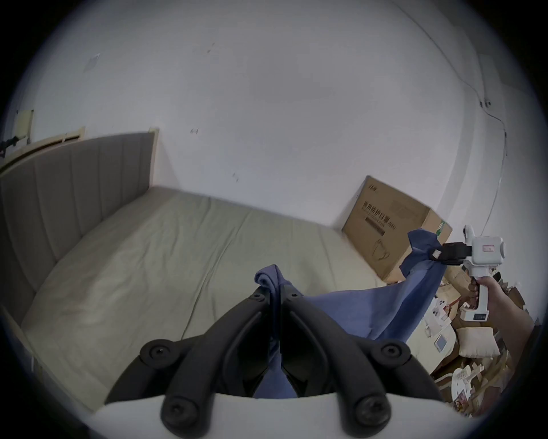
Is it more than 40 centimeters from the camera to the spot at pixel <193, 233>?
Yes.
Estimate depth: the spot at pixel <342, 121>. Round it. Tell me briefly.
Close to 90 centimeters.
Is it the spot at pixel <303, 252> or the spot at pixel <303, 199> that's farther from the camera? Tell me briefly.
It's the spot at pixel <303, 199>.
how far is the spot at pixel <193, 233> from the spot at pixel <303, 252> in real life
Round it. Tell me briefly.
Straight line: 52 centimeters.
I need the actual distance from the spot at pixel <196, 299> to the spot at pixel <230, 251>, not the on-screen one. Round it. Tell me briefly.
roughly 26 centimeters
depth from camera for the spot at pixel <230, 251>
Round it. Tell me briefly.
It's roughly 62 centimeters from the lens.
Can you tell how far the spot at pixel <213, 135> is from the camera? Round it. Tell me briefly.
Roughly 85 centimeters.
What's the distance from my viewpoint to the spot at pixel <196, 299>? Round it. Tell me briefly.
Somewhere near 39 centimeters.
